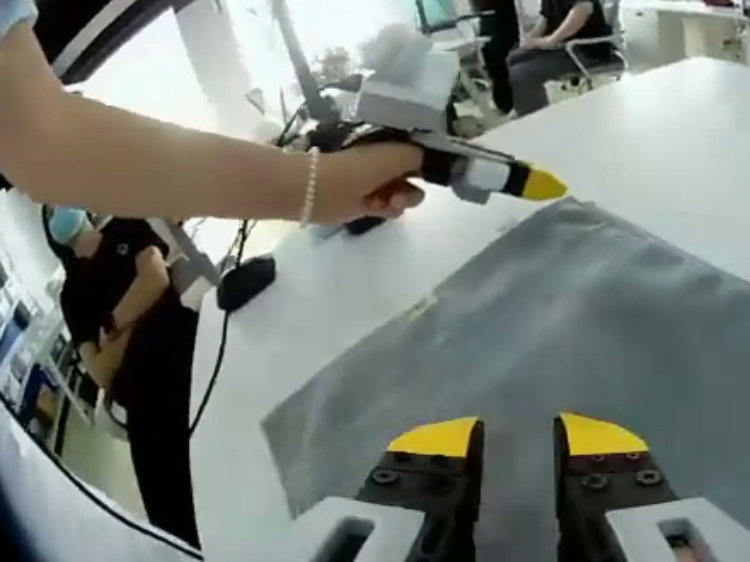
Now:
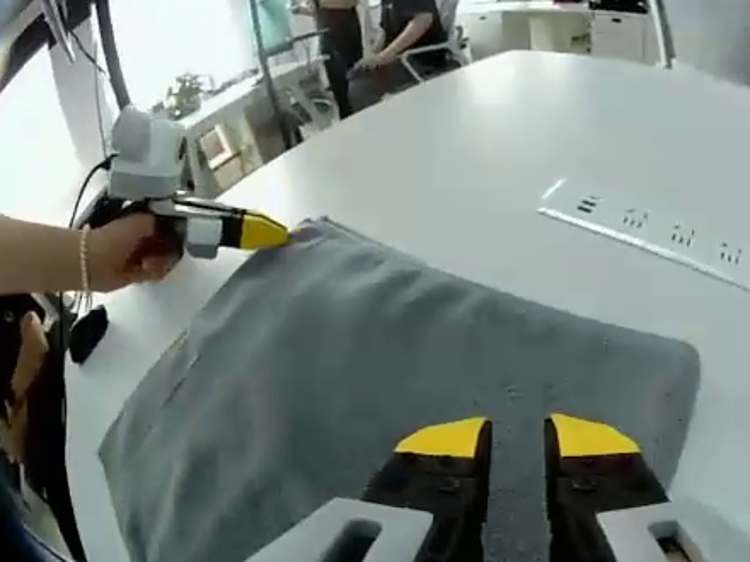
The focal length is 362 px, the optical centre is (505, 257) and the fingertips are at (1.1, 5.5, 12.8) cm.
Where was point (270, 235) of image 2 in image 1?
[554, 192]
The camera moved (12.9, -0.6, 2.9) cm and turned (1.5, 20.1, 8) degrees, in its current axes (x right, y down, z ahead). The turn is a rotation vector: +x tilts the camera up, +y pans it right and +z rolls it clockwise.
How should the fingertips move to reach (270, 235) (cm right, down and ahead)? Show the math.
Match in image 1: (554, 192)
Lens distortion: too large to triangulate
Depth by eye ≈ 26.5 cm
Right of the camera ≈ -20.5 cm
Down from the camera ≈ -1.9 cm
Offset = (right, down, depth) - fingertips = (-20.5, -1.9, 26.5) - (1.1, 5.5, 12.8) = (-21.6, -7.4, 13.7) cm
Between the fingers? no
